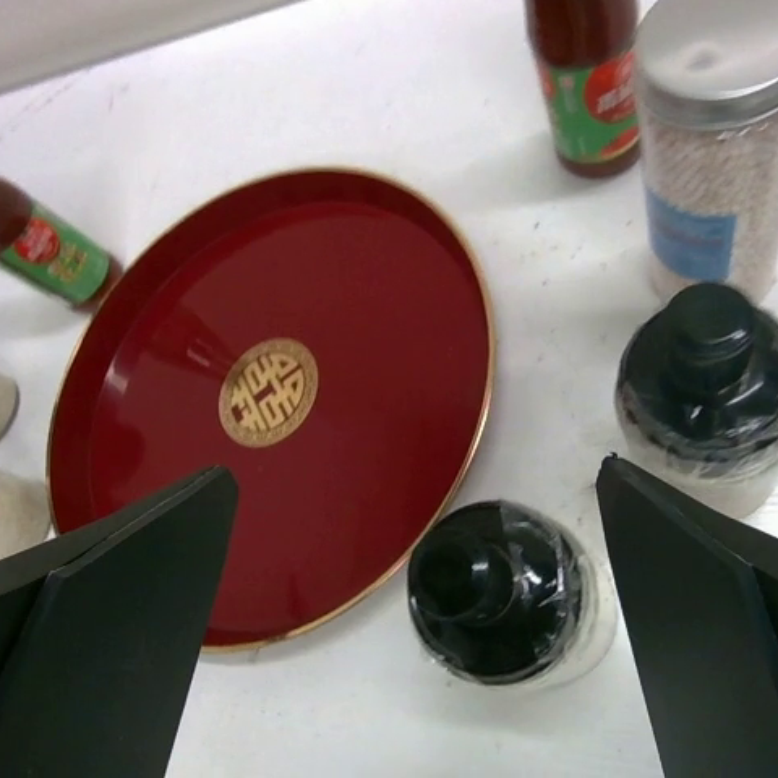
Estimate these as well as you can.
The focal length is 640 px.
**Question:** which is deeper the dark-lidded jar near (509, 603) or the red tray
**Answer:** the red tray

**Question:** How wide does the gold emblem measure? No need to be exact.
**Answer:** around 7cm

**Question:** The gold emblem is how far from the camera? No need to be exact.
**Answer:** around 40cm

